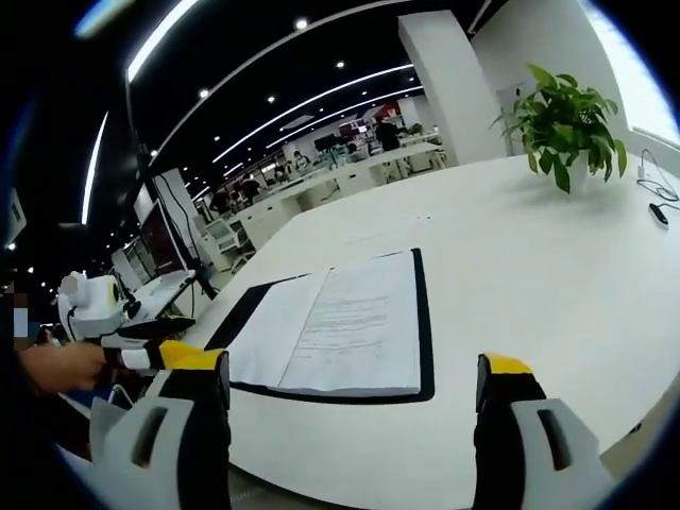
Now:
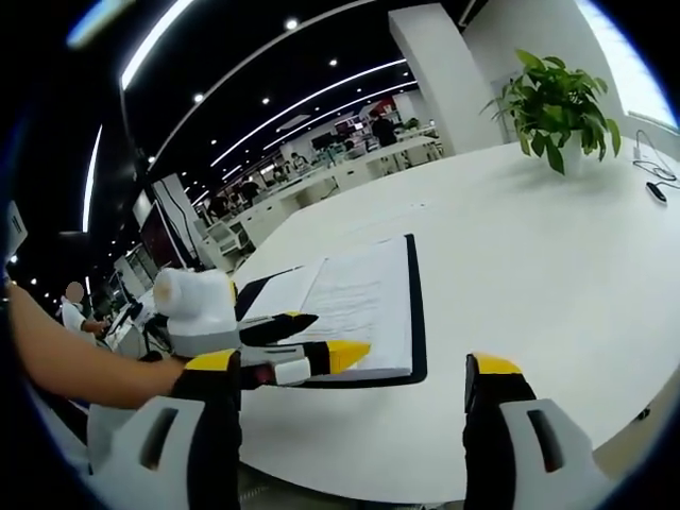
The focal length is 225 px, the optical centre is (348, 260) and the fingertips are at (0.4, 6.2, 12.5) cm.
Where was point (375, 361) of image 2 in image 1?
[384, 379]
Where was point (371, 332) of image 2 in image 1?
[379, 349]
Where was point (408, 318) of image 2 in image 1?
[416, 335]
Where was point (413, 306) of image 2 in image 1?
[421, 323]
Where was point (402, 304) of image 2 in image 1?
[410, 321]
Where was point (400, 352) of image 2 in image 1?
[409, 371]
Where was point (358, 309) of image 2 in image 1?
[365, 325]
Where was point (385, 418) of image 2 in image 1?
[393, 432]
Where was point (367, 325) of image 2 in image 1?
[375, 342]
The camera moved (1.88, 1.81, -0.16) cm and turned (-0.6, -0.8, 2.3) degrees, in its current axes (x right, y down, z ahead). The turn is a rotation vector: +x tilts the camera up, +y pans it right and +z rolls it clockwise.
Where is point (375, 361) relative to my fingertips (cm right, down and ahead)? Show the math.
In image 1: (384, 379)
Lens distortion: too large to triangulate
Depth by eye: about 22.4 cm
Right of the camera: about 2.9 cm
Down from the camera: about 10.8 cm
Offset = (right, down, depth) - fingertips = (2.9, 10.8, 22.4) - (0.4, 6.2, 12.5) = (2.5, 4.6, 9.9) cm
Would closing now pinch that exact spot? no
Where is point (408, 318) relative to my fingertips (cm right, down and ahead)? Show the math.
In image 1: (416, 335)
Lens distortion: too large to triangulate
Depth by eye: about 26.0 cm
Right of the camera: about 7.3 cm
Down from the camera: about 7.0 cm
Offset = (right, down, depth) - fingertips = (7.3, 7.0, 26.0) - (0.4, 6.2, 12.5) = (6.9, 0.8, 13.5) cm
Would closing now pinch that exact spot? no
